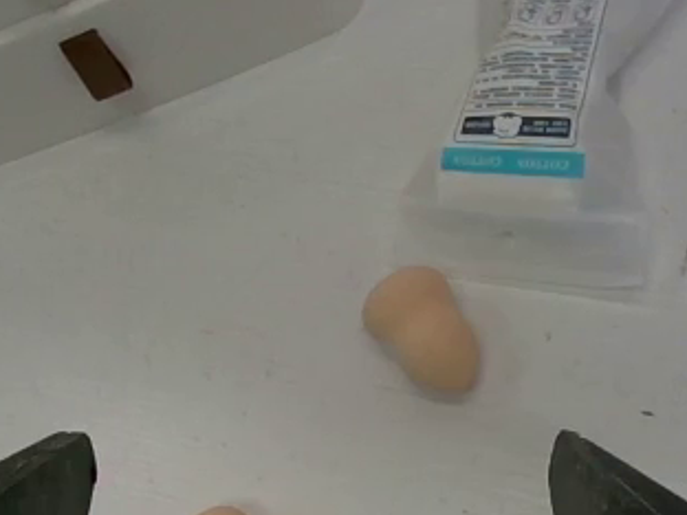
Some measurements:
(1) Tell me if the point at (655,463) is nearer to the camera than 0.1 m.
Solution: nope
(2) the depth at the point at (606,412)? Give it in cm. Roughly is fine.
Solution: approx. 34 cm
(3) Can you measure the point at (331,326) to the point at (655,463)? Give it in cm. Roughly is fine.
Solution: approx. 15 cm
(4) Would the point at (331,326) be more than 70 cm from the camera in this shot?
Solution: nope
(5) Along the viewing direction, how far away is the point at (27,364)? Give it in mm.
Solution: approx. 437 mm
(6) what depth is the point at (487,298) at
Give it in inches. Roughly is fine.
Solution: approx. 15 in
